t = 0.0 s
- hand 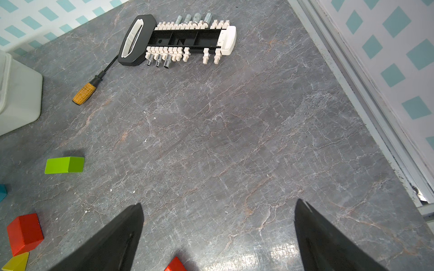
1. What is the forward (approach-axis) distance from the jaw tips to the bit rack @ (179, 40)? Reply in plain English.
31.8 centimeters.
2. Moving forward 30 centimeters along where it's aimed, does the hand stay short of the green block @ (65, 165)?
No.
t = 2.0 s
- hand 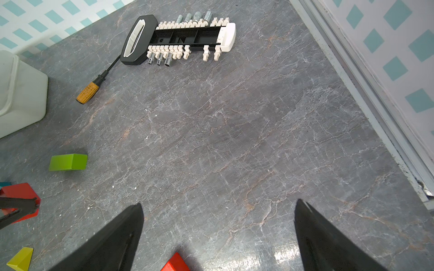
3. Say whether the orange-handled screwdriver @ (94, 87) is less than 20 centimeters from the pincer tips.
No.
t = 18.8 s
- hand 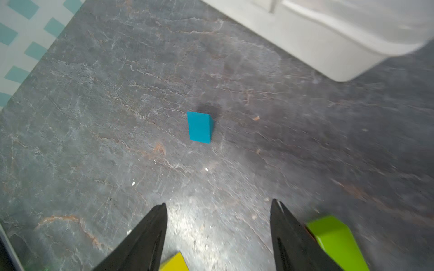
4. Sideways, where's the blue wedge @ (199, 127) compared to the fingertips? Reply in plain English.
1.9 centimeters left, approximately.
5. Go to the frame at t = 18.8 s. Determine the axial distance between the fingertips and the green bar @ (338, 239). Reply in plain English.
2.1 centimeters or so.
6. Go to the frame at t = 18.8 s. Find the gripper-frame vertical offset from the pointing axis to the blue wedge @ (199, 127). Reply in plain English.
Moving 0.7 centimeters up aligns it.
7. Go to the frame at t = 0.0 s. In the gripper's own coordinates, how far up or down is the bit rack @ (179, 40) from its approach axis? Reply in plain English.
Target offset 10.6 centimeters up.
